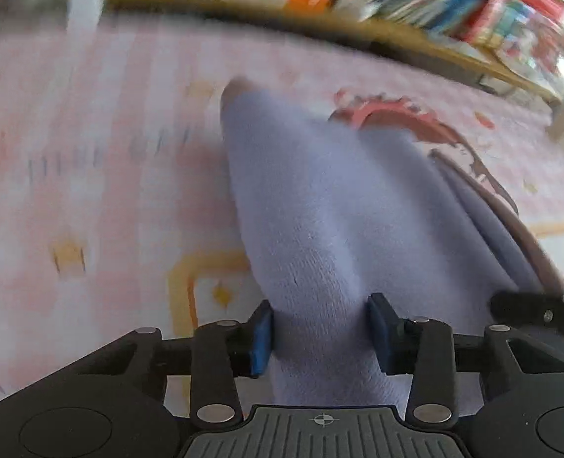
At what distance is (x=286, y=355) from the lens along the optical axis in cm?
12.1

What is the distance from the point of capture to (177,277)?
8.14 inches

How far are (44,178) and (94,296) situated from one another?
100 mm

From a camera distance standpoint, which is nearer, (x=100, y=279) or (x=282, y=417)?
(x=282, y=417)

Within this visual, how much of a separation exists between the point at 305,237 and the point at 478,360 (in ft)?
0.254

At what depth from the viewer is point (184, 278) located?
207 mm

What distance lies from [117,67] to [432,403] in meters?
0.371

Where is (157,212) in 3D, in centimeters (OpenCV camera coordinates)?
(-8.1, -1.0, 23.0)

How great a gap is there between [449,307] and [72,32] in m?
0.461

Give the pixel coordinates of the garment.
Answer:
(349, 222)

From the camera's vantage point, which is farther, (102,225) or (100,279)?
(102,225)

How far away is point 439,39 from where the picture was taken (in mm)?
543

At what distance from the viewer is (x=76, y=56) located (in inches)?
12.30

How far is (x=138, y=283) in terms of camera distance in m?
0.197

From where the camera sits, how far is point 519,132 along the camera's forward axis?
1.662 feet

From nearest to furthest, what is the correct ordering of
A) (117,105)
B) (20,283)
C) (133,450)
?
(133,450) < (20,283) < (117,105)

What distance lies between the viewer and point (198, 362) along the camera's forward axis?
8.0cm

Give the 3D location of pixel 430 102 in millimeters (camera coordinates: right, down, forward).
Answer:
(197, -171, 449)

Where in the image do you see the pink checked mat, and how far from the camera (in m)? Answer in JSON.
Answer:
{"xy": [53, 183], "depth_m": 0.219}
